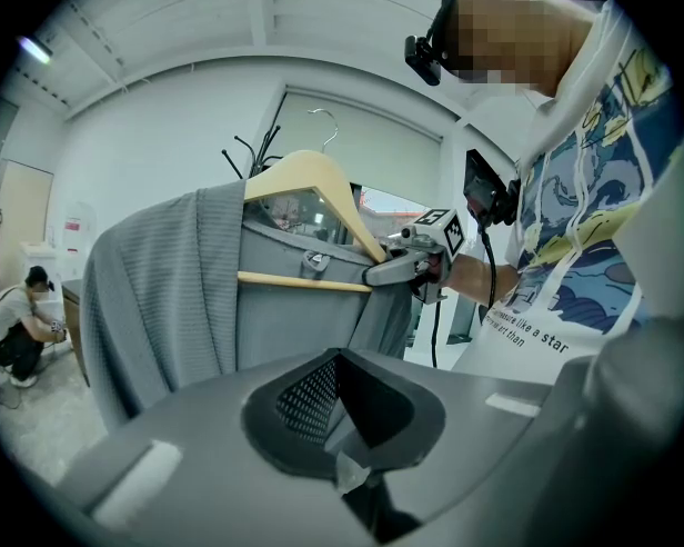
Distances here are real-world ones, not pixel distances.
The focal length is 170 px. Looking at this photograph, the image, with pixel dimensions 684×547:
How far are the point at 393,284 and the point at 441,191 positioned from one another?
147.2cm

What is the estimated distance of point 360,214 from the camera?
128.2 centimetres

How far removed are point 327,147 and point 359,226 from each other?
1.235m

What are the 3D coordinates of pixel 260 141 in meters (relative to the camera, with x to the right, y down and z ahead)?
(-0.572, -0.925, 0.921)

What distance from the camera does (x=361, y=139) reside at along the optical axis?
1.111 meters

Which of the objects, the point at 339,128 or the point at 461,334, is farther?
the point at 461,334

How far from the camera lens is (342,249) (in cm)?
22.7

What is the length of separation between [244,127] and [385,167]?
1.077 meters

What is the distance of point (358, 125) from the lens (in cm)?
109.1

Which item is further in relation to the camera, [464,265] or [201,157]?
[201,157]

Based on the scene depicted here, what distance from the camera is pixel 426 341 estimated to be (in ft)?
4.339

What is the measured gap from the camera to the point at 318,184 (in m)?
0.175

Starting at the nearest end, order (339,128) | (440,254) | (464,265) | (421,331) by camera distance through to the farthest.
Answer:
(440,254) < (464,265) < (339,128) < (421,331)

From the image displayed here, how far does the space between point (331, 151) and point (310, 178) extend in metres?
1.220

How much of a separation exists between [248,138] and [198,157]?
37.9 centimetres

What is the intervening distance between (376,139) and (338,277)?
145.2 cm

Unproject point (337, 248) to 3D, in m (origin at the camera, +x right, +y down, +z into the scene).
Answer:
(-0.007, -0.034, 0.222)

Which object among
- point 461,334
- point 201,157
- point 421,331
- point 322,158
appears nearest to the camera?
point 322,158

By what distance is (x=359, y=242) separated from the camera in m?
0.234

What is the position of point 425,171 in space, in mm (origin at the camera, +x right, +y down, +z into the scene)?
(737, -886, 1244)

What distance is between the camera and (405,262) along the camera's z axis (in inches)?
9.33

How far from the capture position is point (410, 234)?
0.281m

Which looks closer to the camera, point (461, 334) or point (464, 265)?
point (464, 265)
